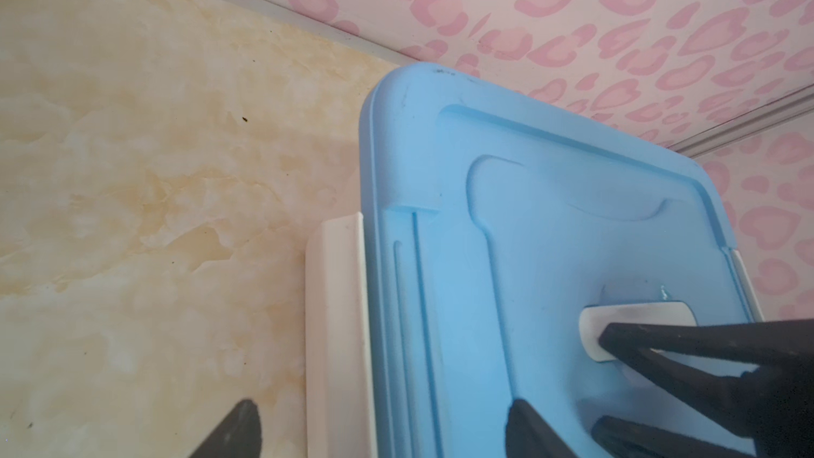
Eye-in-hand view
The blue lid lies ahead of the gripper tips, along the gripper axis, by 9.4 centimetres.
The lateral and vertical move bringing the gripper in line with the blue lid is 7.6 centimetres right and 0.7 centimetres up.
